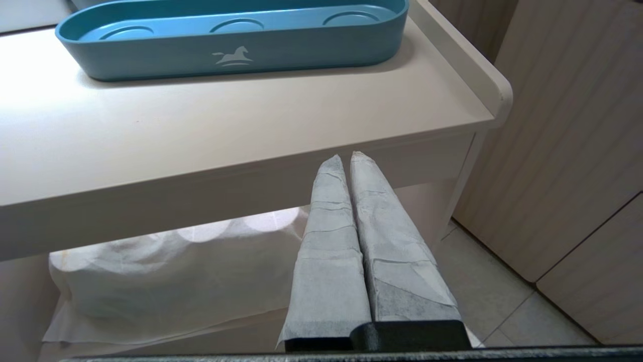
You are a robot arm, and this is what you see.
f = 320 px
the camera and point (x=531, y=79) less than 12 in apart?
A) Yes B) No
B
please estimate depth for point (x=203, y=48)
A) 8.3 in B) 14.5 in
B
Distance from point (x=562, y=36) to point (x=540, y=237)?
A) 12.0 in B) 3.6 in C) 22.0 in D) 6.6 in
C
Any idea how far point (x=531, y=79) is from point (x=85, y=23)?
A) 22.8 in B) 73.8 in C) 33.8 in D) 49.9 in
C
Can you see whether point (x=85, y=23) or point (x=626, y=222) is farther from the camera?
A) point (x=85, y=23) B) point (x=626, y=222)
B
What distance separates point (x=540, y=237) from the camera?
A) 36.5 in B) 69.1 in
A
